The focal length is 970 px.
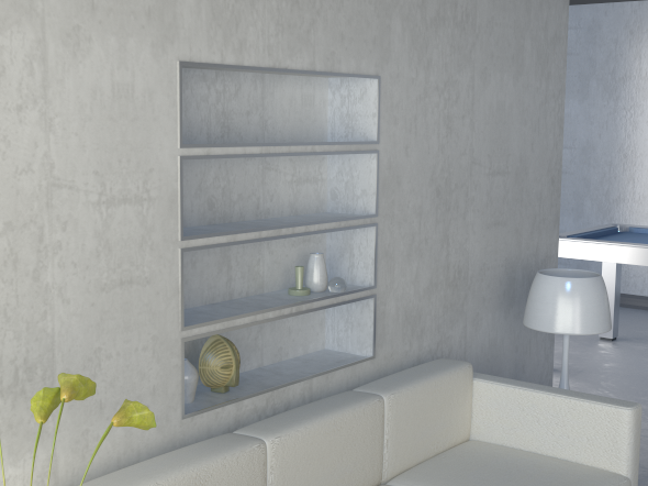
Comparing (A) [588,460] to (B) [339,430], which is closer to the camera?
(B) [339,430]

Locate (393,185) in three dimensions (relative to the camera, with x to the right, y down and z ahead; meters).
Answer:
(0.25, -0.20, 3.45)

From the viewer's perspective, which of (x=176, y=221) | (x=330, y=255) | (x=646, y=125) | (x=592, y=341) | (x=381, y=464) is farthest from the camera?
(x=646, y=125)

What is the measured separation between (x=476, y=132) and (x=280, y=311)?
1307 millimetres

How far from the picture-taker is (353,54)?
3201 millimetres

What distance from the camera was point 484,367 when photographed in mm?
4110

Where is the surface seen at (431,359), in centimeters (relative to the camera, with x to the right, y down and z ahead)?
(41, 45, 376)

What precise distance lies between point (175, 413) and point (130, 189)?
65cm

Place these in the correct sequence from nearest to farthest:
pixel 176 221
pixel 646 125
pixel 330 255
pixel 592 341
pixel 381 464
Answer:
pixel 176 221 < pixel 381 464 < pixel 330 255 < pixel 592 341 < pixel 646 125

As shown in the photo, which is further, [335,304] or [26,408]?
[335,304]

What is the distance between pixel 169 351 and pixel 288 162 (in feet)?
3.02

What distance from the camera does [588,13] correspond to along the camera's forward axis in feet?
26.6

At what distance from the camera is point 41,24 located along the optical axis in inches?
88.8

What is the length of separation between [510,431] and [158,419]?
1405mm

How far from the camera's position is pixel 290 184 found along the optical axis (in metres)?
3.34

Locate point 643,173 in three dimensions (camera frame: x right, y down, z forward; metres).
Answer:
(2.60, -0.57, 7.93)

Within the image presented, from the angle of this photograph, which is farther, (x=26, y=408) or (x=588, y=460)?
(x=588, y=460)

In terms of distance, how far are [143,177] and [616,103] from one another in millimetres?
6269

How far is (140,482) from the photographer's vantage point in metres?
2.33

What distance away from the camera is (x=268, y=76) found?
3205 millimetres

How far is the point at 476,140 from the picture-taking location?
3885mm

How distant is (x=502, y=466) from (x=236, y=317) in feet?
3.52

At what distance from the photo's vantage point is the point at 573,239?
5.87 m
